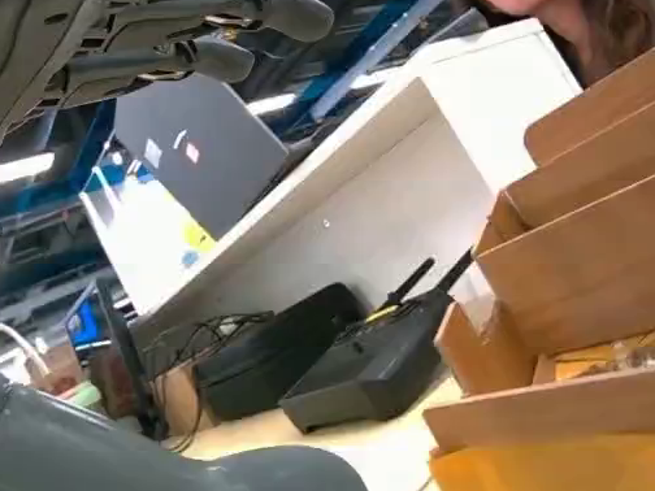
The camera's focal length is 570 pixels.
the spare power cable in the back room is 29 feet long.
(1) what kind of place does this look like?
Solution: an indoor workshop or lab
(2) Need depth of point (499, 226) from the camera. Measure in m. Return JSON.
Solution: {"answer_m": 0.254}
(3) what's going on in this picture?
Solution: a tilted view of a cluttered workspace, with black equipment and cables by a white shelf, brown bins on the right and grey robot parts at the left edges.
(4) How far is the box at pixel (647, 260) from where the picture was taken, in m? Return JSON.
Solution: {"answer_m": 0.195}
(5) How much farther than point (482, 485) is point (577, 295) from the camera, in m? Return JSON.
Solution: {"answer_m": 0.035}
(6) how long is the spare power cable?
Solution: 29 feet
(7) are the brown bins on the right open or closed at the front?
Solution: they're open at the front, with a low lip.
